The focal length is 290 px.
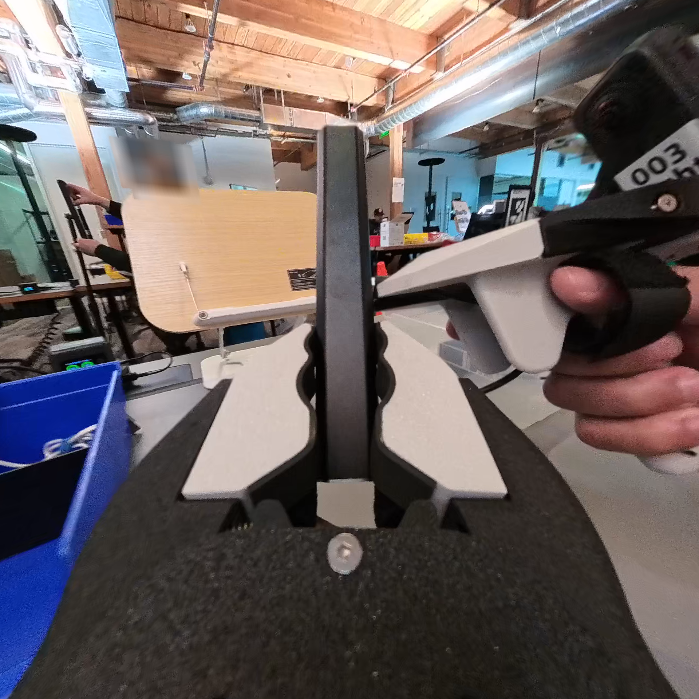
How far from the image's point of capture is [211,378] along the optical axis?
523 mm

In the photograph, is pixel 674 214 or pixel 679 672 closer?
pixel 674 214

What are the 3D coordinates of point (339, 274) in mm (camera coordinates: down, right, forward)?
(-32, -4, 124)

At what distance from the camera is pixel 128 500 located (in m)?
0.061

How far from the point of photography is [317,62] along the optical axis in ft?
14.728

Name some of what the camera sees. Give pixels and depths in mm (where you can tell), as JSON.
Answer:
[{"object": "white stand", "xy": [226, 257], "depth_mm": 474}, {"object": "grey table", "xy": [624, 529], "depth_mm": 235}, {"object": "black USB hub", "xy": [342, 245], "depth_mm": 127}, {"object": "blue bin", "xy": [56, 435], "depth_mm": 335}, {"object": "cable", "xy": [500, 381]}]

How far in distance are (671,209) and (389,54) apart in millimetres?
5477

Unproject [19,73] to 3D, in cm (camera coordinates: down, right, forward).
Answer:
(-298.1, -356.3, 317.0)

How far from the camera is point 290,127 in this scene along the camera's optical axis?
485.9cm

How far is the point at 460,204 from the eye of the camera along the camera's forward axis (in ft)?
13.622

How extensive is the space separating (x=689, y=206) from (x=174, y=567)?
0.563 ft

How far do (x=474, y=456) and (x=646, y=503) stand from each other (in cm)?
31.5

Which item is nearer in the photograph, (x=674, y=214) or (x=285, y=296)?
(x=674, y=214)

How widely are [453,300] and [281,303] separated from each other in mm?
363

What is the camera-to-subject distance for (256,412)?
0.266 feet

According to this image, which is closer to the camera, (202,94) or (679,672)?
(679,672)

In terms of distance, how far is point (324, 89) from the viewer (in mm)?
4685

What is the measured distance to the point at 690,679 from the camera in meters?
0.157
